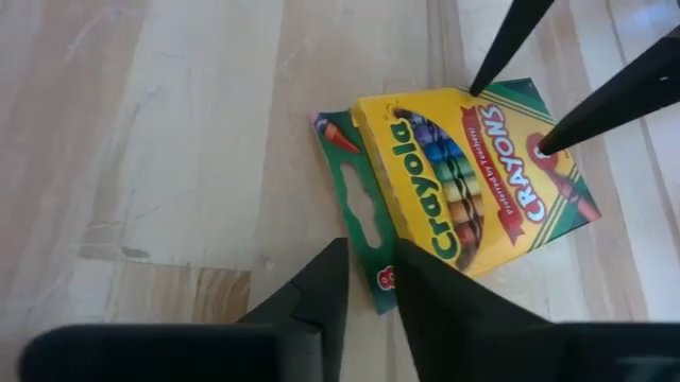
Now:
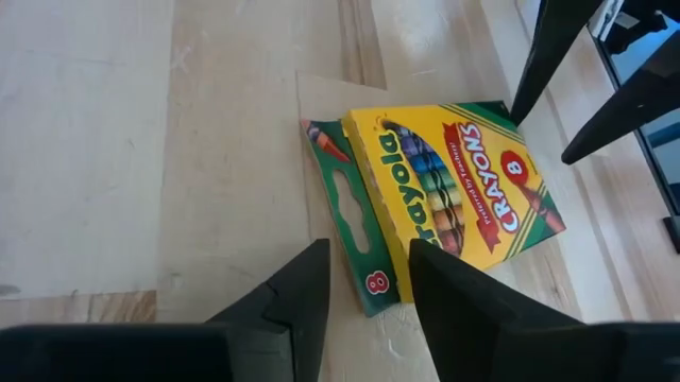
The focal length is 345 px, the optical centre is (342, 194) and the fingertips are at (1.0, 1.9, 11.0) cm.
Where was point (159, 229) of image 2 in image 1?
[257, 215]
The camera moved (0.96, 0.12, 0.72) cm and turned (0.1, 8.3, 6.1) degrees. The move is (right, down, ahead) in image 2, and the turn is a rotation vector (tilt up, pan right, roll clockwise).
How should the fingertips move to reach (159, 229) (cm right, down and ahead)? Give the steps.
Match in image 1: (257, 215)
Lens distortion: small
With the camera's turn undone = (257, 215) rotated by (-0.1, -8.3, -6.1) degrees = (205, 229)
Shift in x = 205 − 159 = 46 px
Pixels from centre = 205 − 342 = -137 px
Depth = (focal length × move right − pixels from centre × move ahead) ÷ shift = (345 × 0.96 − (-137) × 0.72) ÷ 46 = (331.2 − (-98.64)) ÷ 46 = 429.84 ÷ 46 = 9.3 cm
Right of the camera = (x − centre x) × depth ÷ focal length = (159 − 342) × 9.3 ÷ 345 = -4.9 cm
Down from the camera = (y − centre y) × depth ÷ focal length = (229 − 194) × 9.3 ÷ 345 = 0.9 cm
From the fingertips = (right, down, depth) − fingertips = (-4.9, 0.9, 9.3) − (1.0, 1.9, 11.0) = (-5.9, -1.0, -1.7) cm
Would closing now pinch that exact spot? no
